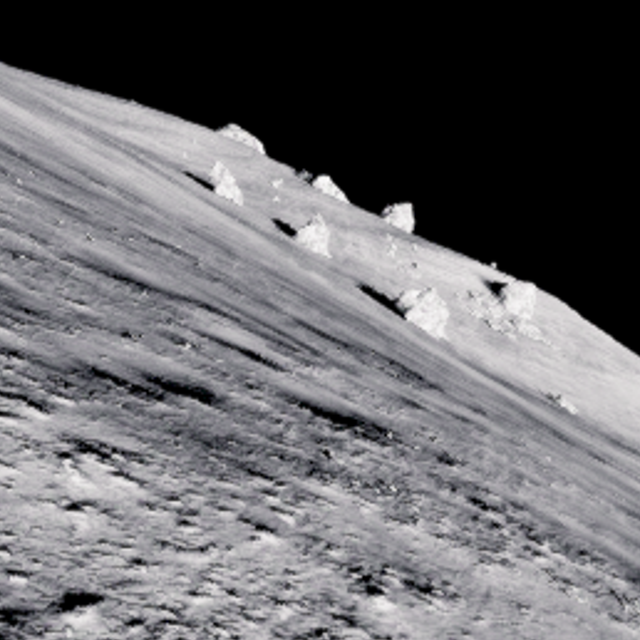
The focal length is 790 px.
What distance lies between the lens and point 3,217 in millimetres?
5821

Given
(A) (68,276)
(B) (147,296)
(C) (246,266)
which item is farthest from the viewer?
(C) (246,266)

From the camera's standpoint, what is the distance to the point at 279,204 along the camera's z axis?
71.7 m

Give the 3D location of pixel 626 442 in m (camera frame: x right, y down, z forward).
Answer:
(18.24, 7.42, 46.15)

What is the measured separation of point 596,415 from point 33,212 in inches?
1954

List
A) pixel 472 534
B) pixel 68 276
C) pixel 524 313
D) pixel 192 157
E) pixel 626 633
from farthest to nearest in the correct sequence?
1. pixel 192 157
2. pixel 524 313
3. pixel 68 276
4. pixel 472 534
5. pixel 626 633

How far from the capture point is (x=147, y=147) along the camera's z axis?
242ft

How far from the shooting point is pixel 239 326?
630cm

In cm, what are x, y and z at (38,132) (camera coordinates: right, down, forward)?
(-633, -400, 1940)

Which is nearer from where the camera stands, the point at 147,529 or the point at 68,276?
the point at 147,529

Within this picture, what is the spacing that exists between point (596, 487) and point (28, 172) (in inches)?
295

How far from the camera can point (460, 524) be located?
10.9 feet

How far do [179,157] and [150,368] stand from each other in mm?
75983

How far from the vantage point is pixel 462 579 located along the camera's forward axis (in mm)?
2530

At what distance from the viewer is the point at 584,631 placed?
2.65 meters

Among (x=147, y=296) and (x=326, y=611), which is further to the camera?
(x=147, y=296)

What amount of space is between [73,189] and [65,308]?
7.08 m

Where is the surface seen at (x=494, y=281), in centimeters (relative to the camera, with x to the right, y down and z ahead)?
(1646, -304, 7619)

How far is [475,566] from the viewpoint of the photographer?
2.76 m

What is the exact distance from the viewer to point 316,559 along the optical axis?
203 centimetres

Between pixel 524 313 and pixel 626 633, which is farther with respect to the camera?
pixel 524 313

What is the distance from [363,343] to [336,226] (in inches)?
2372

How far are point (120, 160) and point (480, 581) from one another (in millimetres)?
25499
